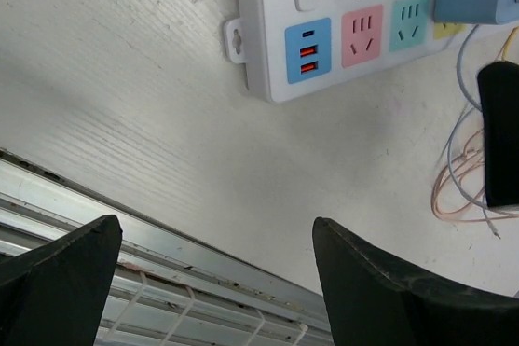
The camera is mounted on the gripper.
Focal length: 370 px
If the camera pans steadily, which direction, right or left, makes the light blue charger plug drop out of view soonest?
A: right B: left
B
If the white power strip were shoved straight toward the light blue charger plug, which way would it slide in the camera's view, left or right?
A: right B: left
A
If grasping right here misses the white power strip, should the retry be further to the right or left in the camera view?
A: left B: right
B
